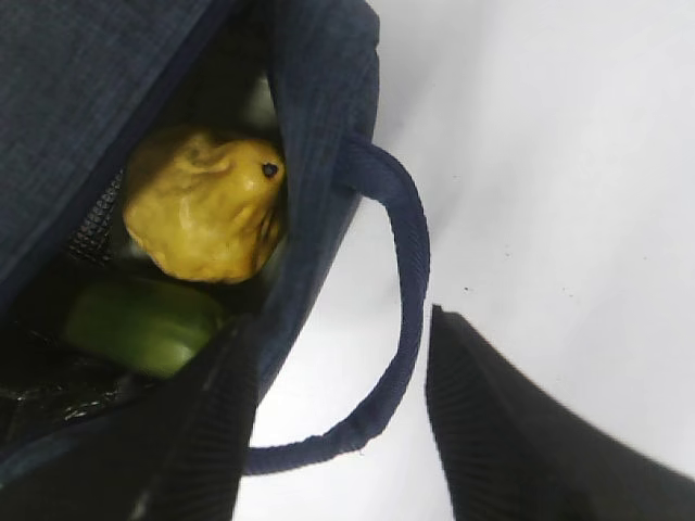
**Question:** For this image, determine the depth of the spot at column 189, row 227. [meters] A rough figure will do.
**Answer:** 0.21m, roughly.

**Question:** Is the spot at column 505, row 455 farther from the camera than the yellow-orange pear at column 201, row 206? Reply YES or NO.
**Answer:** NO.

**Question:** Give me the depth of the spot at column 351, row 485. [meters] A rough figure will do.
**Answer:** It's roughly 0.35m from the lens.

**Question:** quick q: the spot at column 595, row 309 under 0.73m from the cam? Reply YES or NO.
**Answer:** YES.

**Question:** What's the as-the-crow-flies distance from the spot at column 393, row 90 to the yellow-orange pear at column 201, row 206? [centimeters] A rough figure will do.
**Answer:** They're about 18cm apart.

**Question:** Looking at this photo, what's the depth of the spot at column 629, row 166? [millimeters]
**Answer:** Looks like 357mm.

